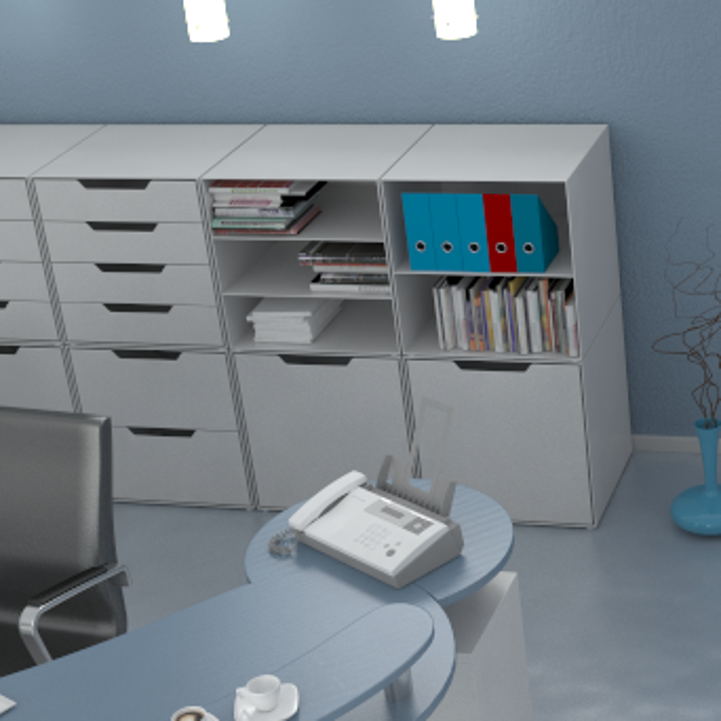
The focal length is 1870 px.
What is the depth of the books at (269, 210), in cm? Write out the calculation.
Opposite edges: (211, 215), (313, 201)
Real size ≈ 31.7 cm
Apparent size = √((313 - 211)² + (215 - 201)²) = 103 px
Depth = focal length · real size / apparent size = 1870 · 31.7 / 103 = 575.5 cm
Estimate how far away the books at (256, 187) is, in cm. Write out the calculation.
Opposite edges: (208, 189), (311, 189)
Real size ≈ 31.6 cm
Apparent size = 311 - 208 = 103 px
Depth = focal length · real size / apparent size = 1870 · 31.6 / 103 = 573.7 cm
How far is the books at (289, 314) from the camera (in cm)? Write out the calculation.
Opposite edges: (251, 310), (336, 313)
Real size ≈ 26.8 cm
Apparent size = √((336 - 251)² + (313 - 310)²) = 85 px
Depth = focal length · real size / apparent size = 1870 · 26.8 / 85 = 589.6 cm
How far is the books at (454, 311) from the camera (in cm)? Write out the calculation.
Opposite edges: (455, 279), (458, 349)
Real size ≈ 21.2 cm
Apparent size = √((458 - 455)² + (349 - 279)²) = 70 px
Depth = focal length · real size / apparent size = 1870 · 21.2 / 70 = 566.3 cm
